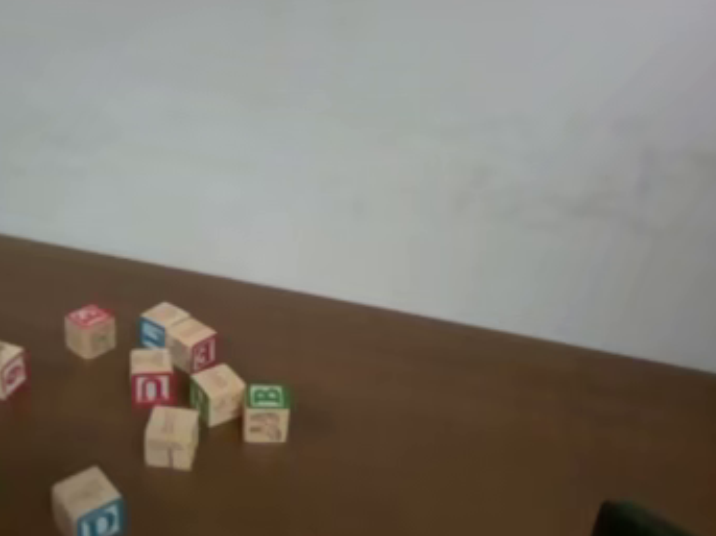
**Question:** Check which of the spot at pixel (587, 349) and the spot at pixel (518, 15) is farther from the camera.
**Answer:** the spot at pixel (587, 349)

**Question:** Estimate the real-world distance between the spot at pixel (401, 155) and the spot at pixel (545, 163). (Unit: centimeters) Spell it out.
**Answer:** twelve centimetres

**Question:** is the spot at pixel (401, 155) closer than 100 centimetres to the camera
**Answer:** yes

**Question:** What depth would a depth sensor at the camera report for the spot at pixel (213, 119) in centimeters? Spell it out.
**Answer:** sixty-two centimetres

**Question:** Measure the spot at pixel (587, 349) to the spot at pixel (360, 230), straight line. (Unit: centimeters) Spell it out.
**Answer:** twenty-four centimetres

